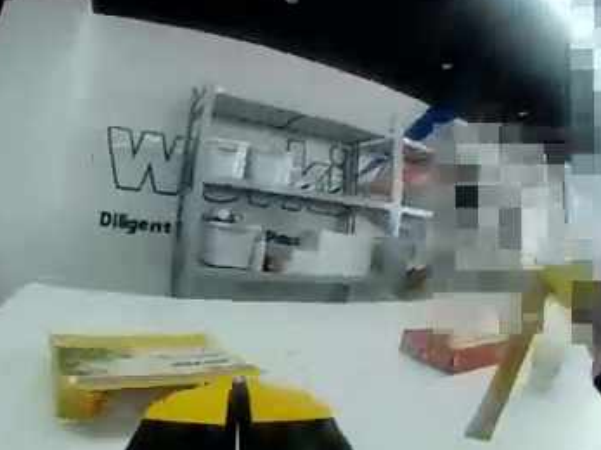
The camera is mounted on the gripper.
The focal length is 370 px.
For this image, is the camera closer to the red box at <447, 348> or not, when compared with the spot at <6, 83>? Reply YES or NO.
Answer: YES
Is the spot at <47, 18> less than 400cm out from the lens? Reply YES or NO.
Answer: YES
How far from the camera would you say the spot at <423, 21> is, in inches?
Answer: 95in
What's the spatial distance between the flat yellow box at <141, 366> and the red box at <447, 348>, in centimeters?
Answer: 51cm
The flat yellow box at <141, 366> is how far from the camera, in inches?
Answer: 15in
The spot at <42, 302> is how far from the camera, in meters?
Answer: 0.66m
